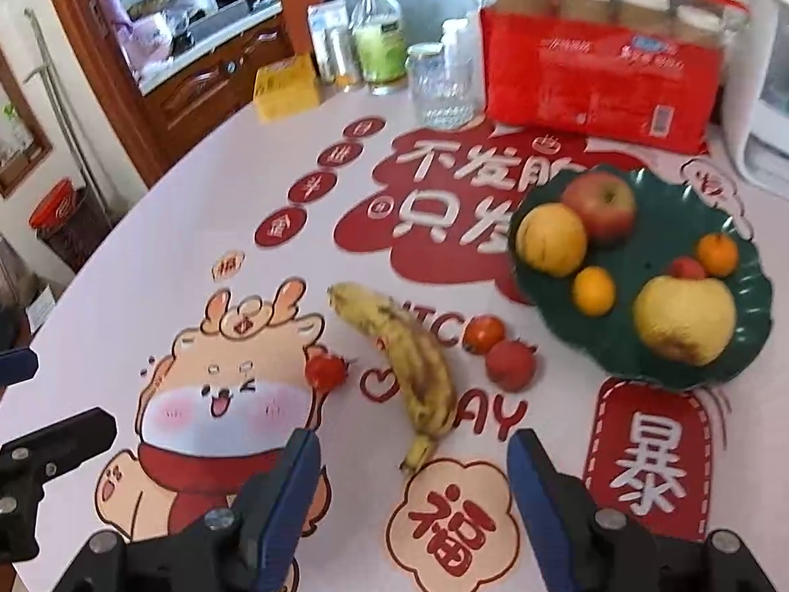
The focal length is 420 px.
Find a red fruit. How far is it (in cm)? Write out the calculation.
Location: (512, 362)
Edges: (511, 340), (511, 391)
Apparent span = 391 − 340 = 51 px
True span ≈ 3.2 cm
Depth = focal length × true span / apparent span = 420 × 3.2 / 51 = 26.4 cm
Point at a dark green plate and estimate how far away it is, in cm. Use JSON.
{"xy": [674, 217], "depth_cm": 33.0}
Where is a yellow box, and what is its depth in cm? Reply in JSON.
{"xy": [284, 88], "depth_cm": 54.1}
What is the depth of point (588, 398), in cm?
26.3
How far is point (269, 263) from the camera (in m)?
0.378
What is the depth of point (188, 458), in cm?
27.3
